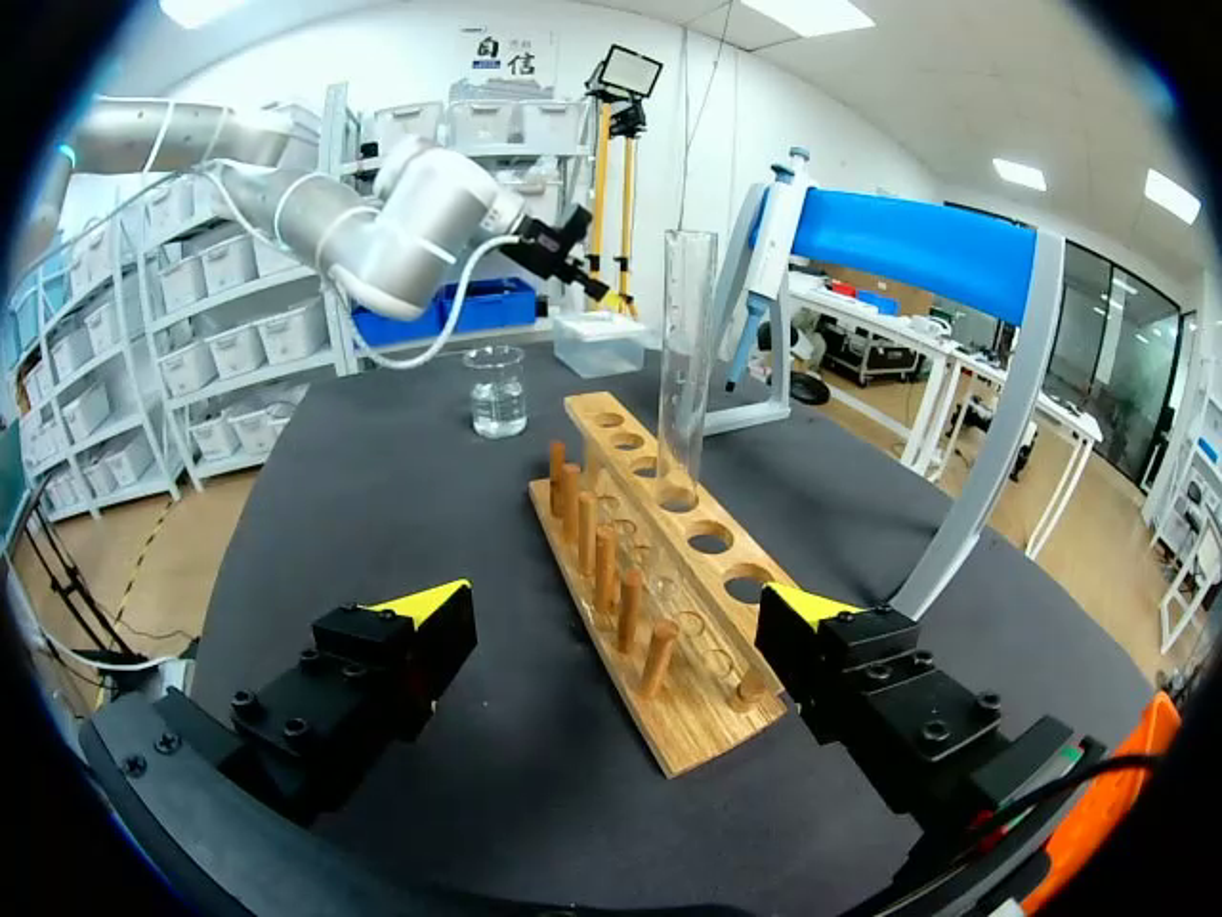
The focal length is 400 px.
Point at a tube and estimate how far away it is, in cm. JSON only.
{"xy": [690, 316], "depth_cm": 14.8}
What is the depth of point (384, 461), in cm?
36.4
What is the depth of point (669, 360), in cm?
16.2
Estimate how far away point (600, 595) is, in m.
0.21
